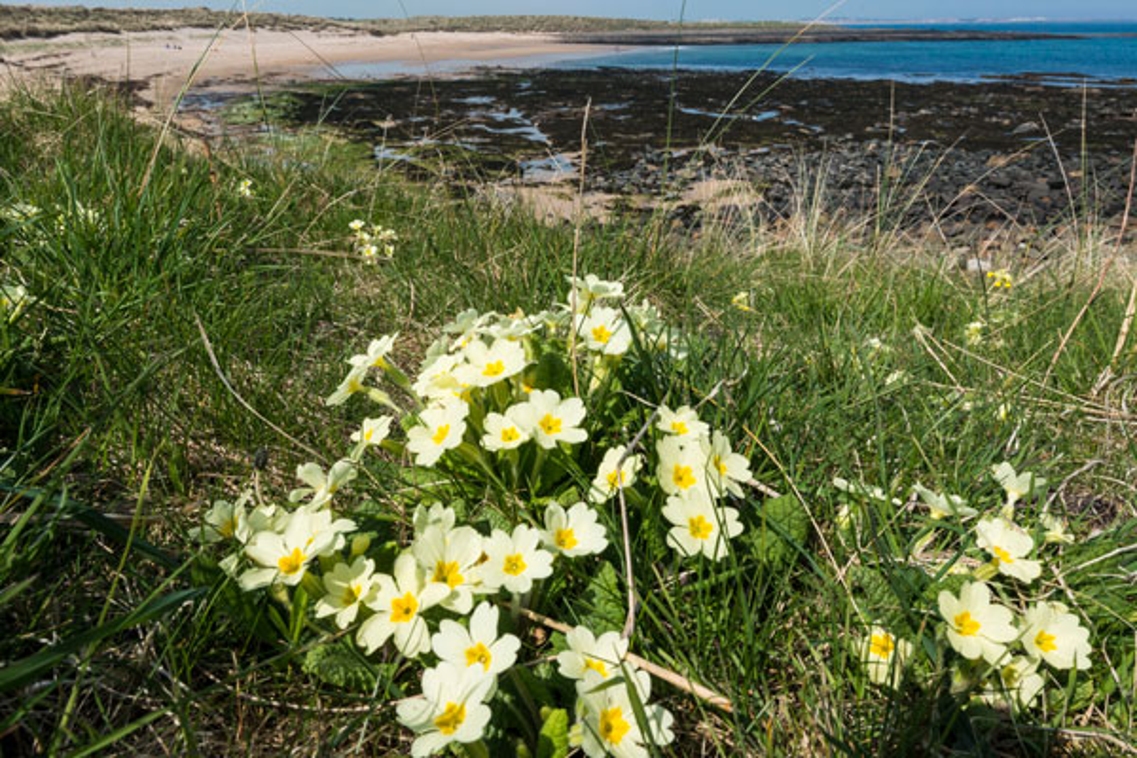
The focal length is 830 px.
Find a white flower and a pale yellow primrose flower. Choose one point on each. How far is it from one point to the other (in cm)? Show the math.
White flower: at (287, 550), depth ≈ 24.3 cm
Pale yellow primrose flower: at (400, 609), depth ≈ 23.1 cm
Difference across the image ≈ 3.8 cm
Depth difference = 24.3 - 23.1 = 1.2 cm
Distance = √(difference across the image² + depth difference²) = √(3.8² + 1.2²) = 4.0 cm
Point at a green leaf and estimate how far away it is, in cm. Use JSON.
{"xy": [340, 667], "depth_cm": 23.8}
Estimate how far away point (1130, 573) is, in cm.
27.0
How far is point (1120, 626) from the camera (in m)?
0.262
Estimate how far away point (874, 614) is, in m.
0.262
